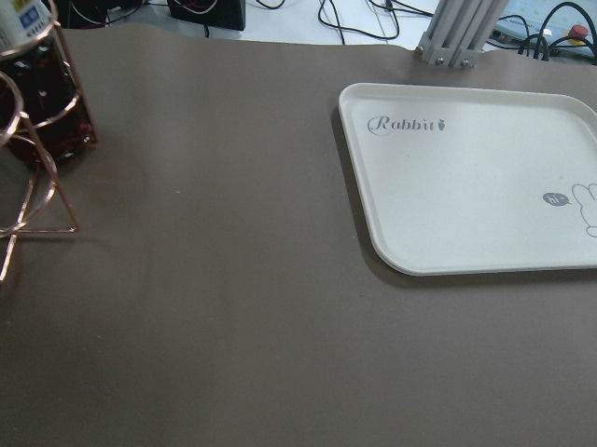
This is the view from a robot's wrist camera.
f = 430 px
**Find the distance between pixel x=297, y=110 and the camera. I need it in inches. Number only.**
17.1

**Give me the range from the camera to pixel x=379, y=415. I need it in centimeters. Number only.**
28.6

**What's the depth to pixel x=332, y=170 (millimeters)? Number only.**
398

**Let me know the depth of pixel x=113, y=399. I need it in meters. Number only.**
0.266

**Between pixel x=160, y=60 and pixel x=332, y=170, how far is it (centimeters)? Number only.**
21.2

